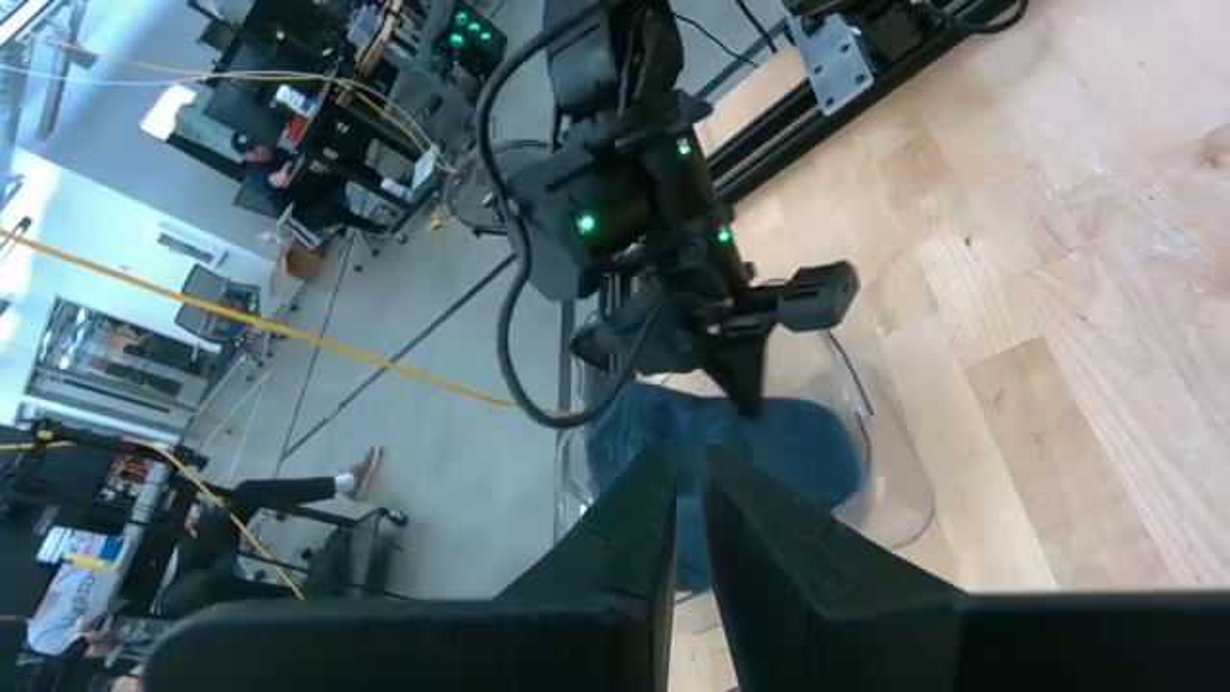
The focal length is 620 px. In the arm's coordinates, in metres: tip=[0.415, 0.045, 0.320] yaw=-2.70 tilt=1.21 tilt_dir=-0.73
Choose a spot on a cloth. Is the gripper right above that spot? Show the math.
Cloth: pixel (796, 443)
Where the gripper would land: below the image
Gap right in the image ≈ -0.110 m
Gap up in the image ≈ 0.162 m
Image right, in the arm's axes = (cos(yaw), sin(yaw)) = (cos(-2.70), sin(-2.70)) = (-0.904, -0.427)
Image up, in the arm's axes = (-sin(yaw), cos(yaw)) = (0.427, -0.904)
Move = gap right · image right + gap up · image up = -0.110 · (-0.904, -0.427) + 0.162 · (0.427, -0.904) = (0.169, -0.099) m
Target = tip + move = (0.415, 0.045) + (0.169, -0.099) = (0.584, -0.054) m
Length of the move = √(0.169² + (-0.099)²) = 0.196 m
Lined up (within 0.02 m)? 0.196 ≥ 0.02, so no
